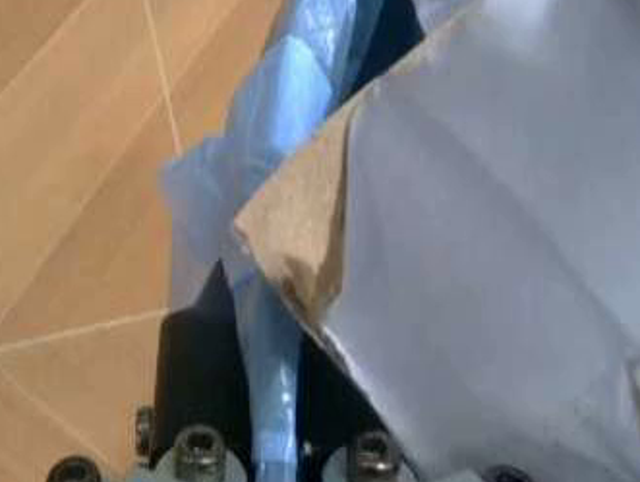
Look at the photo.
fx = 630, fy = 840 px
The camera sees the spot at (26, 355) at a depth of 50.7 centimetres.
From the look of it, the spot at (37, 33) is 67.8 centimetres from the camera.
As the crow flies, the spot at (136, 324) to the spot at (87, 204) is 11.4 centimetres.
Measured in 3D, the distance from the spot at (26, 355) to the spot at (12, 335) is 2.0 centimetres.
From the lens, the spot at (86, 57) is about 67.7 centimetres away.
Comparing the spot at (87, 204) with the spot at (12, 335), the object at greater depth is the spot at (87, 204).
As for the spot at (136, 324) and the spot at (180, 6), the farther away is the spot at (180, 6).
